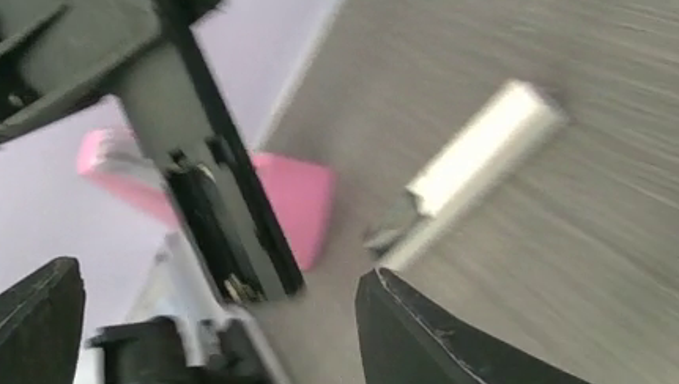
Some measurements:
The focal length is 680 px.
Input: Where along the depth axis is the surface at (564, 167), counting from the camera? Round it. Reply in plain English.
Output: The depth is 42 cm.
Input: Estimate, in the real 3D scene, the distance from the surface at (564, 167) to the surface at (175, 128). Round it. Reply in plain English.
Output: It's about 28 cm.
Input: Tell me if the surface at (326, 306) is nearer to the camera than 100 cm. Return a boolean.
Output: True
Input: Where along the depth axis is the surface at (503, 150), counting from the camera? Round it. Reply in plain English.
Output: Looks like 44 cm.
